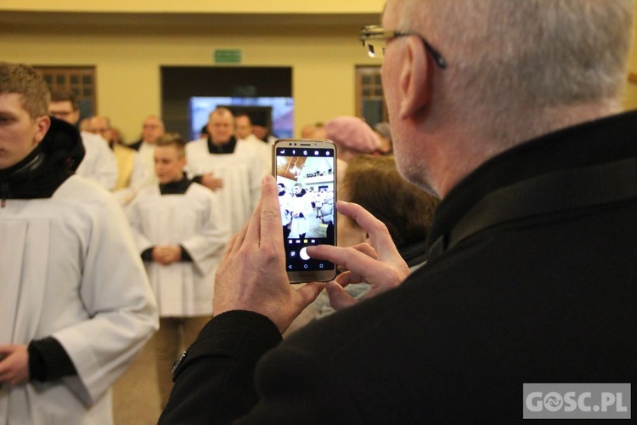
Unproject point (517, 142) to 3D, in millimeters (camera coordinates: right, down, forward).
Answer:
(217, -76, 734)

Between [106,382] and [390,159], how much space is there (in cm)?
109

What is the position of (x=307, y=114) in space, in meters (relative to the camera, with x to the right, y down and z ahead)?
(-0.18, -1.54, 10.57)

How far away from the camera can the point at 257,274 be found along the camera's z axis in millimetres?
1007

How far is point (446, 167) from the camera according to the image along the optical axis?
31.6 inches

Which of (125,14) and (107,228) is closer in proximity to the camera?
(107,228)

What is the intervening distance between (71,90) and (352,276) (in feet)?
33.0

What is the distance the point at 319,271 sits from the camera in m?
1.25

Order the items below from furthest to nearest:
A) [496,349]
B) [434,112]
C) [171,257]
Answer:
[171,257] > [434,112] > [496,349]

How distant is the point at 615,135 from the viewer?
670 mm

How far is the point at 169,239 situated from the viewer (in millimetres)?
4273

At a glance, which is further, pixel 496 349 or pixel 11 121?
pixel 11 121

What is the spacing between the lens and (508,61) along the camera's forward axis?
0.74 m

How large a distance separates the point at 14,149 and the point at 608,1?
1.77 meters

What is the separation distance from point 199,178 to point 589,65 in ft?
14.9

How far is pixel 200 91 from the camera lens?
14.0m

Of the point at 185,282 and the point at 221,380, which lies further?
the point at 185,282

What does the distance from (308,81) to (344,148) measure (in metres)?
6.74

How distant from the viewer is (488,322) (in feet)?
2.05

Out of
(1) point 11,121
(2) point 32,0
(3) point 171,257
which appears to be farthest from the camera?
(2) point 32,0

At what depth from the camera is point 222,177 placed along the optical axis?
6.05 m

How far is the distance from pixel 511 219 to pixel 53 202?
1677 millimetres

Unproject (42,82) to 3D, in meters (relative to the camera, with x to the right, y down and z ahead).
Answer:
(-0.88, -0.41, 2.14)
